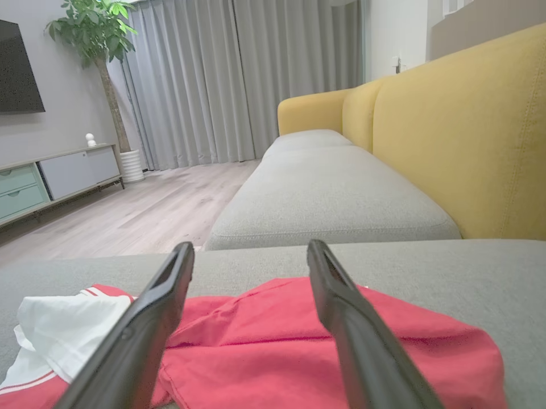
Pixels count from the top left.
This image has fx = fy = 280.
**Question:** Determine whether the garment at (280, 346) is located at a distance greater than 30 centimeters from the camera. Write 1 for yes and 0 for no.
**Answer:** 0

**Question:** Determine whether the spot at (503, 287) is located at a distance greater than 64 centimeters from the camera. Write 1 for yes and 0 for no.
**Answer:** 0

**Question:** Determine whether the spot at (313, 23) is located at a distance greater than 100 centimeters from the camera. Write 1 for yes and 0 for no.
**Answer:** 1

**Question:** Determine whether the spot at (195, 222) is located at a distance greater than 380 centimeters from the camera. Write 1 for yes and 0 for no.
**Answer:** 0

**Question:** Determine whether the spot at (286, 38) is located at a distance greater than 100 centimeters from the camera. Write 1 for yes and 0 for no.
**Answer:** 1

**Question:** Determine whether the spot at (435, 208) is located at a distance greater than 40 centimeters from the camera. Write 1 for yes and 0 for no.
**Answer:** 1

